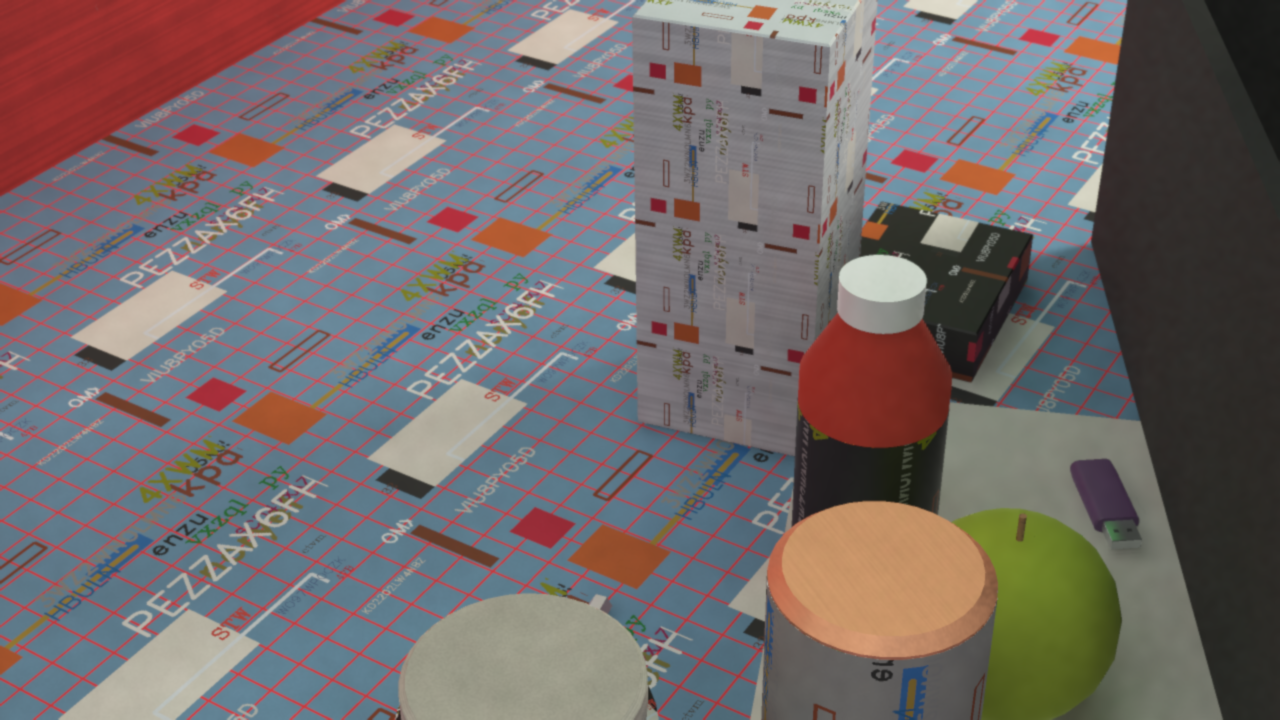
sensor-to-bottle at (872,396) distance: 64.1 centimetres
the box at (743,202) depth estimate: 70.9 centimetres
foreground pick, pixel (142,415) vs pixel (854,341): Pixel (854,341)
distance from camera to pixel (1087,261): 89.4 centimetres
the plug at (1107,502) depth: 73.2 centimetres
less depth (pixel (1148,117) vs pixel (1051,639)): Pixel (1051,639)
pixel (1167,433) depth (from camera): 73.8 centimetres
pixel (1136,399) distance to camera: 79.6 centimetres
